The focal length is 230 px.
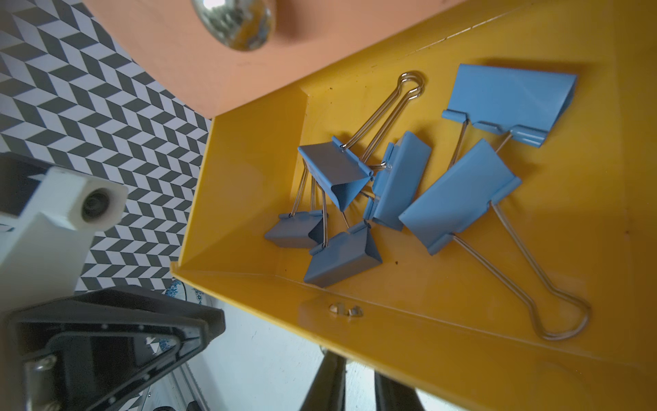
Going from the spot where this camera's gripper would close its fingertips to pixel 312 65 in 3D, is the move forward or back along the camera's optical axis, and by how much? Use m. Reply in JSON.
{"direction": "back", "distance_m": 0.019}

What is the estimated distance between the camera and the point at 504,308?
10.9 centimetres

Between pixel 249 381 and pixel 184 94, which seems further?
pixel 249 381

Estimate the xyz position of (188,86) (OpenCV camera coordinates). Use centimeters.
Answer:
(-7.2, -5.6, 11.2)

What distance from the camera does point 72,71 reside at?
1.156 ft

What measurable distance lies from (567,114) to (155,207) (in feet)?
1.99

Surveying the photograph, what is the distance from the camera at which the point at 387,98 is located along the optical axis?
16.0cm

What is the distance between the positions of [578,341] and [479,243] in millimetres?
50

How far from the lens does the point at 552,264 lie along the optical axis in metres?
0.10

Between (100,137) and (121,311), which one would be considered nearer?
(121,311)

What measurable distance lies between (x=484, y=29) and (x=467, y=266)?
0.387ft

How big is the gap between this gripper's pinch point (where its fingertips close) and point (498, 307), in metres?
0.07

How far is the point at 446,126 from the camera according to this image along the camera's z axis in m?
0.13

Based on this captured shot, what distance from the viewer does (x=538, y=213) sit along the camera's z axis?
0.10 metres

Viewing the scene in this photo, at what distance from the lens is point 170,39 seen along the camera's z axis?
0.09 meters

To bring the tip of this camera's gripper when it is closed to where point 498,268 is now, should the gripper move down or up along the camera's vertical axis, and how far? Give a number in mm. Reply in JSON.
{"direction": "up", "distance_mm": 25}

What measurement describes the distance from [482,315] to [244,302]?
119 mm

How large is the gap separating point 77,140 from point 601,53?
1.992 ft

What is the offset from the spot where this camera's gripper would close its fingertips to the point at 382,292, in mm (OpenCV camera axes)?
(26, -1, 58)

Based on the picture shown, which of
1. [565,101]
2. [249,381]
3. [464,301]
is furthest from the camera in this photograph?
[249,381]

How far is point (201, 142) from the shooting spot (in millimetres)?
496

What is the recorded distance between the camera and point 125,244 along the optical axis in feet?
1.52

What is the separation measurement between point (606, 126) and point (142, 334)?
0.24 meters

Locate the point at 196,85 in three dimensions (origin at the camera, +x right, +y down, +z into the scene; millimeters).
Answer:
(-65, -55, 108)

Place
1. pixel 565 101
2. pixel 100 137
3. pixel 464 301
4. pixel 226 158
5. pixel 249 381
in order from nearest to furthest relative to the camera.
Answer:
pixel 565 101 → pixel 464 301 → pixel 226 158 → pixel 249 381 → pixel 100 137

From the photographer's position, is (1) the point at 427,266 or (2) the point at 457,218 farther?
(1) the point at 427,266

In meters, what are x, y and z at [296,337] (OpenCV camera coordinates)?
(-0.049, 0.144, 0.281)
